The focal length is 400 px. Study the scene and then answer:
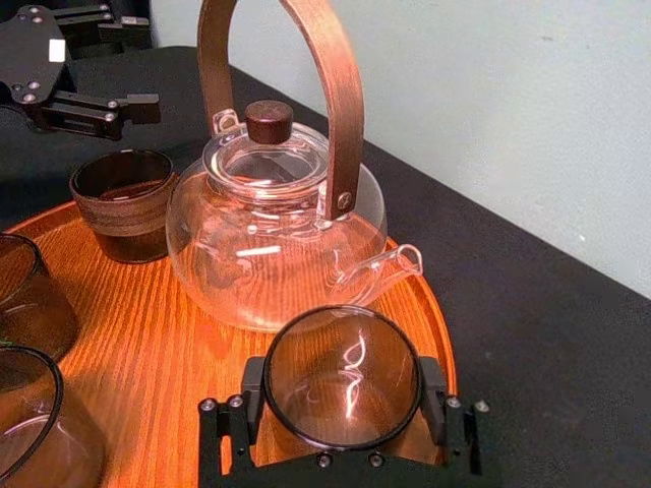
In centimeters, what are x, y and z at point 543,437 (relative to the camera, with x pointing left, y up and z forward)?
(-11.6, -10.1, 21.3)

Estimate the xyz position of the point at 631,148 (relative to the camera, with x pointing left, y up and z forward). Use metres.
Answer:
(-0.208, 0.070, 0.272)

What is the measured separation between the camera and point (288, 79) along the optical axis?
55.4 cm

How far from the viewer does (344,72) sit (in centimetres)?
16.7

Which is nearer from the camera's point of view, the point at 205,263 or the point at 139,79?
the point at 205,263

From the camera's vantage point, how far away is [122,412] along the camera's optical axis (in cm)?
21.2

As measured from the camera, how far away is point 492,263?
0.316 m

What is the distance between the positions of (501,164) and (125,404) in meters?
0.337

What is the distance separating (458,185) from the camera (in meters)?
0.398

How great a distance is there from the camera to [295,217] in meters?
0.213

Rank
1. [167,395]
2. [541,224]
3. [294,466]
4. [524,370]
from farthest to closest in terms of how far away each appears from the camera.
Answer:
[541,224] > [524,370] > [167,395] > [294,466]

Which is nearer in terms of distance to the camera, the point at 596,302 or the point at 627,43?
the point at 627,43

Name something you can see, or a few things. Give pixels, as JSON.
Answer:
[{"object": "glass", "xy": [343, 375]}]

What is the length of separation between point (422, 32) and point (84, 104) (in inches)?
11.30

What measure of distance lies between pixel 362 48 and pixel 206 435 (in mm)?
411

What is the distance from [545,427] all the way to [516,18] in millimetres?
284

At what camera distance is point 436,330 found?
250mm

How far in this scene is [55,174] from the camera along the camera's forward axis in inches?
15.39
